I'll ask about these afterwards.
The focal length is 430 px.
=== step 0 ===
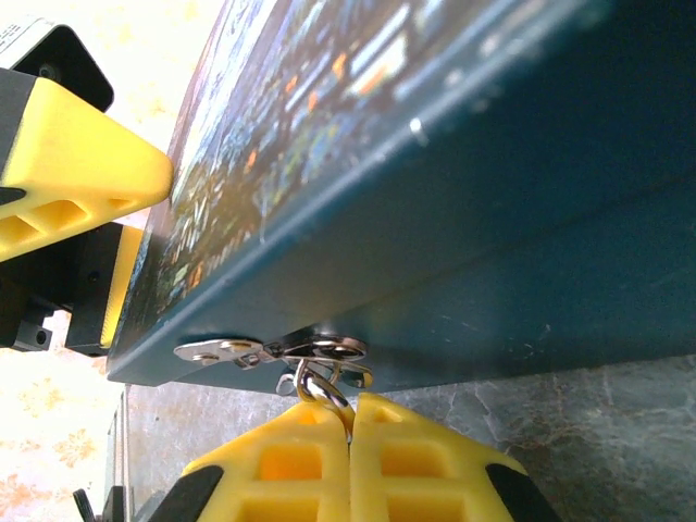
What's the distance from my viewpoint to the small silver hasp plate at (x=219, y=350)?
7.6 cm
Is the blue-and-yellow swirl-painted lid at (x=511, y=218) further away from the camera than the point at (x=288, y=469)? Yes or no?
no
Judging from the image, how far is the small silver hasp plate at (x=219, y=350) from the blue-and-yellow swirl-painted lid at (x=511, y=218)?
5.7 cm
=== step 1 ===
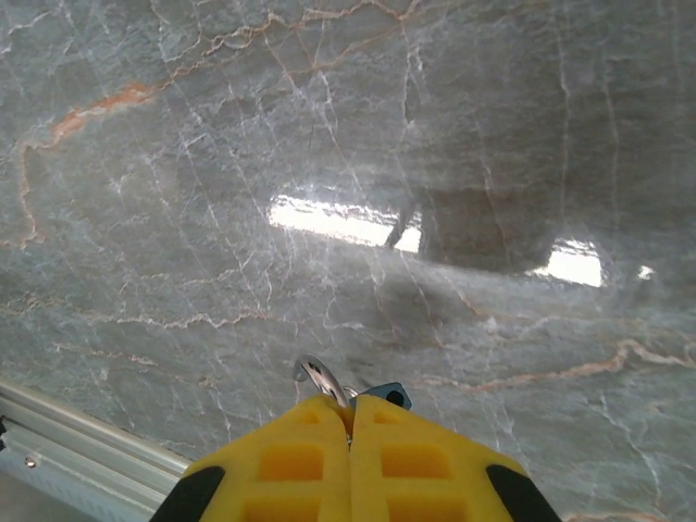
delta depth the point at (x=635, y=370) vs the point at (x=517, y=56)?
2.2 cm
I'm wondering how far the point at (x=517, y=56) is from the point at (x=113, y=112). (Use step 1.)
12.2 cm
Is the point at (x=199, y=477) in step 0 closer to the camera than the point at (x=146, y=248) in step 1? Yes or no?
yes
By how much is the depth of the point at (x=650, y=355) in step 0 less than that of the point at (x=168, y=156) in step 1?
6.5 cm
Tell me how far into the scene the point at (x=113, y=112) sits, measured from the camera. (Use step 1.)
13.7 cm
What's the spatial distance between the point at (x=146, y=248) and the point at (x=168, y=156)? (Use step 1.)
4.3 cm
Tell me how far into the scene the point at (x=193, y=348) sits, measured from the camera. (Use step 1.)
18.2 cm
